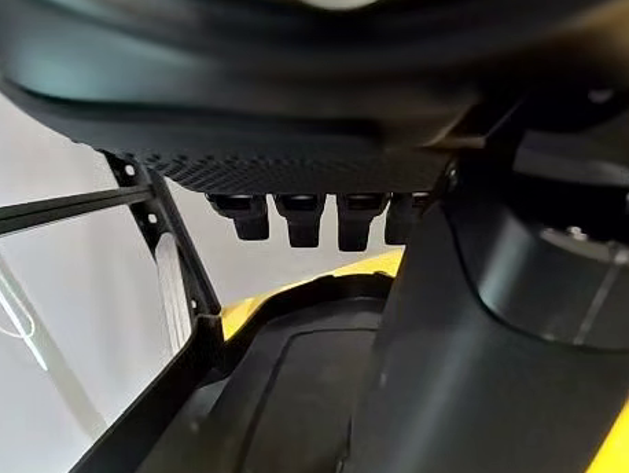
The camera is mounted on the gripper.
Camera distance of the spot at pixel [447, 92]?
approximately 4.9 centimeters
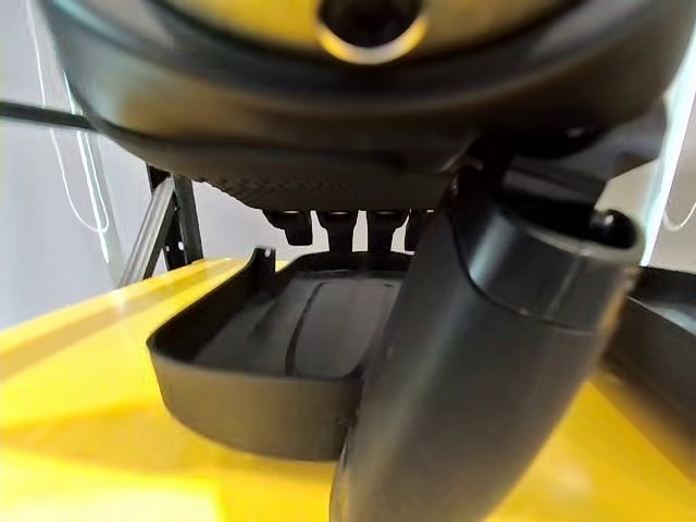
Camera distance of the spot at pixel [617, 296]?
approximately 5.1 centimeters
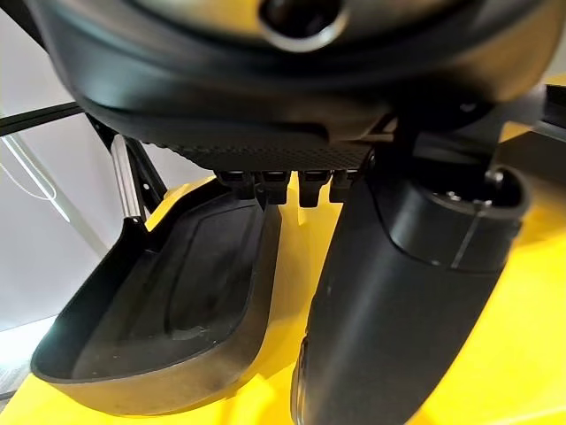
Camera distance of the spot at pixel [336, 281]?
approximately 6.2 centimeters
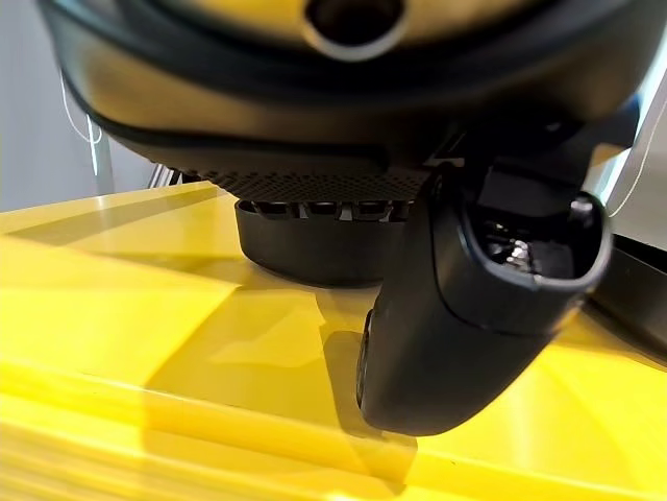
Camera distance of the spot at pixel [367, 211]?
approximately 11.0 centimeters
